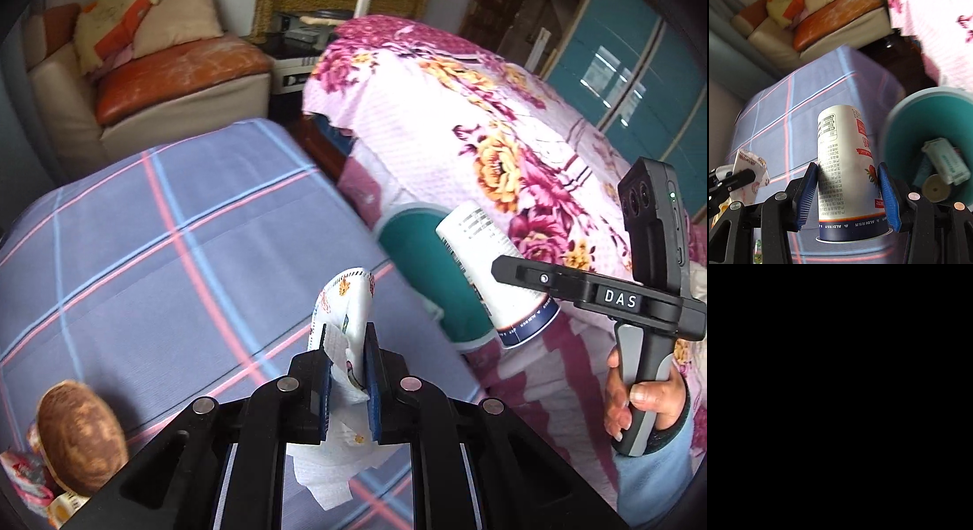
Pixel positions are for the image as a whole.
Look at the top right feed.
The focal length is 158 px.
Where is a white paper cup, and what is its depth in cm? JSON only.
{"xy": [842, 136], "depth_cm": 12.2}
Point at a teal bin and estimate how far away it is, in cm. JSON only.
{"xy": [953, 116], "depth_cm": 29.0}
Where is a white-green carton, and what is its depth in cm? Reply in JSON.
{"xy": [945, 162], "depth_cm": 33.4}
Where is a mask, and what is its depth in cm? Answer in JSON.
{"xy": [747, 161], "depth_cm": 16.2}
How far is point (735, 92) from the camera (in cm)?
72.8
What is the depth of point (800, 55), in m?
0.946
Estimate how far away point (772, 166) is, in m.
0.317
